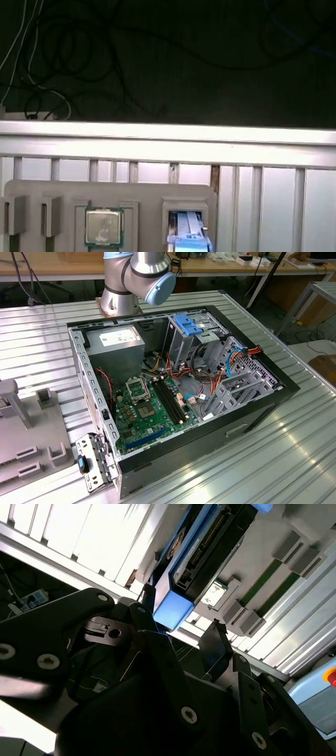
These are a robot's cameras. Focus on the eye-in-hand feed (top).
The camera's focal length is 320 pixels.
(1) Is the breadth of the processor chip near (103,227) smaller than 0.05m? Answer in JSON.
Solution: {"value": true}
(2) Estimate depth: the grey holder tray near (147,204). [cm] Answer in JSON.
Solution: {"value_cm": 30.7}
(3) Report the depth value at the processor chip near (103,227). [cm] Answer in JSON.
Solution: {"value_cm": 29.9}
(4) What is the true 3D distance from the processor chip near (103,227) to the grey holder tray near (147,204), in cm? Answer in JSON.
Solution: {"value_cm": 4.6}
